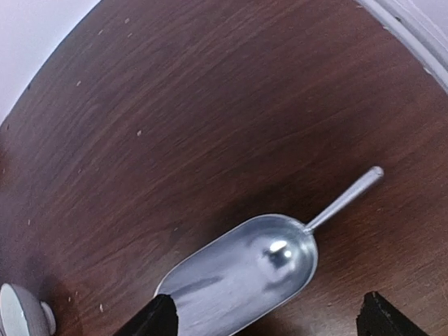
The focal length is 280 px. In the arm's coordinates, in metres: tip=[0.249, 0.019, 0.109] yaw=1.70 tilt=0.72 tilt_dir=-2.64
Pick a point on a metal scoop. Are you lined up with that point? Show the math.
Metal scoop: pixel (252, 269)
Going straight down, the gripper lands at: (300, 280)
Gap right in the image ≈ -0.026 m
Gap up in the image ≈ 0.007 m
Image right, in the arm's axes = (cos(yaw), sin(yaw)) = (cos(1.70), sin(1.70)) = (-0.129, 0.992)
Image up, in the arm's axes = (-sin(yaw), cos(yaw)) = (-0.992, -0.129)
Move = gap right × image right + gap up × image up = -0.026 × (-0.129, 0.992) + 0.007 × (-0.992, -0.129) = (-0.004, -0.027) m
New position = tip + move = (0.249, 0.019) + (-0.004, -0.027) = (0.245, -0.008) m
Length of the move = √((-0.004)² + (-0.027)²) = 0.027 m
Lined up (within 0.02 m)? 0.027 ≥ 0.02, so no
